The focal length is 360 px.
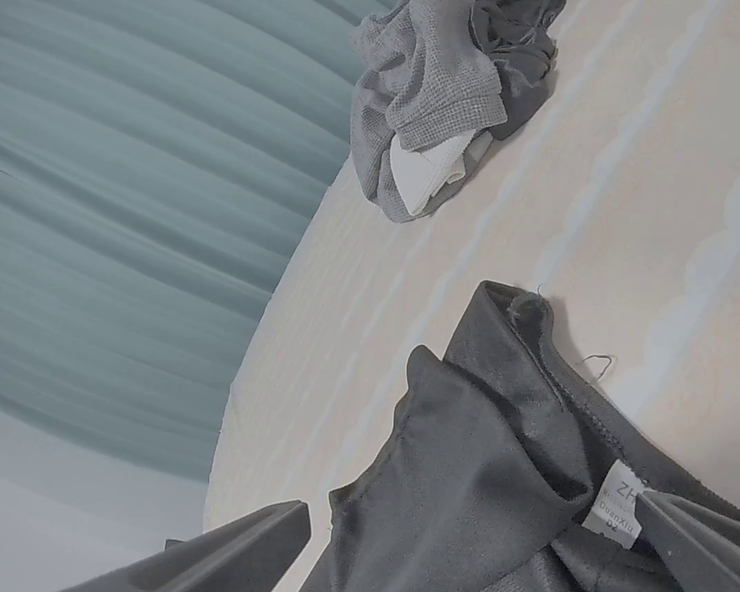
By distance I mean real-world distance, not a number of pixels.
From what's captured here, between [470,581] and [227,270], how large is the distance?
1.727m

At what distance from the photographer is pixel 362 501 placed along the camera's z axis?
0.634 feet

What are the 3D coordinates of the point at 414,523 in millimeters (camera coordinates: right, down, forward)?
(16, 105, 148)

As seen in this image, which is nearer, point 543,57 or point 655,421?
point 655,421

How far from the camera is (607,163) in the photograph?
14.7 centimetres

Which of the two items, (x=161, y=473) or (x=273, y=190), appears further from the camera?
(x=161, y=473)

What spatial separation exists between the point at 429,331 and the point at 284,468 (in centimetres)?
29.5

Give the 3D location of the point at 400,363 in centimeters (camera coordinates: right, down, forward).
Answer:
(2.1, 4.7, 25.1)

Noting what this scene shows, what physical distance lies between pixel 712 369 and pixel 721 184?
0.235ft

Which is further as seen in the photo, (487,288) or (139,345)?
(139,345)

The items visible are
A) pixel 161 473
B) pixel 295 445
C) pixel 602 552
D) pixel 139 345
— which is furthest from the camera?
pixel 161 473

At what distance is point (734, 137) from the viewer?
0.086 meters

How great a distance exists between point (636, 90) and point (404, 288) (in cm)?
21.7

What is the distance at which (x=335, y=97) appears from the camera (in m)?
1.373

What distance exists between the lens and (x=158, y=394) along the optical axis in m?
1.942

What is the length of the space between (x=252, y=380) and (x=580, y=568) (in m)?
0.965

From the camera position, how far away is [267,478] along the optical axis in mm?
466

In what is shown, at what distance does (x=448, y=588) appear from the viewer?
0.362 ft

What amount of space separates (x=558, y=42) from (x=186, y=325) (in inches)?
74.87

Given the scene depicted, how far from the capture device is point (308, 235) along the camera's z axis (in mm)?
1127

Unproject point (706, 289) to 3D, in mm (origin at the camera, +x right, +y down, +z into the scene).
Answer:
(107, -4, 83)

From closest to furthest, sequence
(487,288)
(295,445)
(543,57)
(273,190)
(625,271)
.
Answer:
(625,271) → (487,288) → (543,57) → (295,445) → (273,190)

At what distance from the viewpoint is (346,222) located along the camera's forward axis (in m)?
0.660
